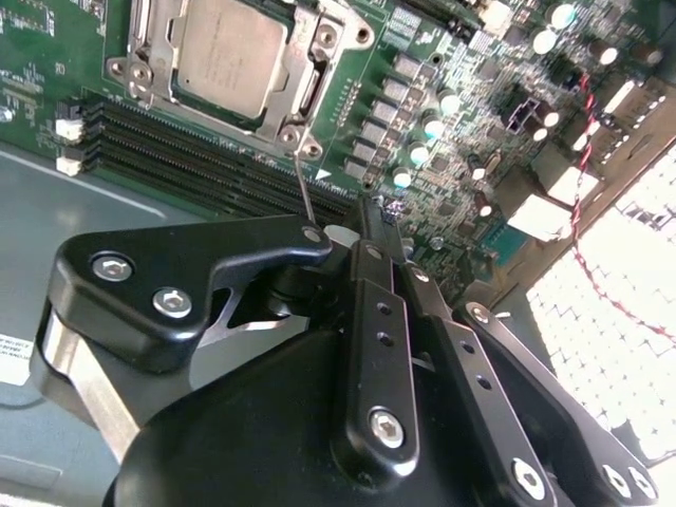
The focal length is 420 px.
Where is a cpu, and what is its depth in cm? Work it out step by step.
Pixel: (227, 52)
Opposite edges: (183, 37), (277, 73)
Size in pixels = sqrt((277 - 183)^2 + (73 - 37)^2) = 101 px
Actual size: about 4.0 cm
Depth = focal length * actual size / size in pixels = 420 * 4.0 / 101 = 16.6 cm
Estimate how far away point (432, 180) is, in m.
0.21
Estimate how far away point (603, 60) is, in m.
0.16
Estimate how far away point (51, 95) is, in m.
0.20
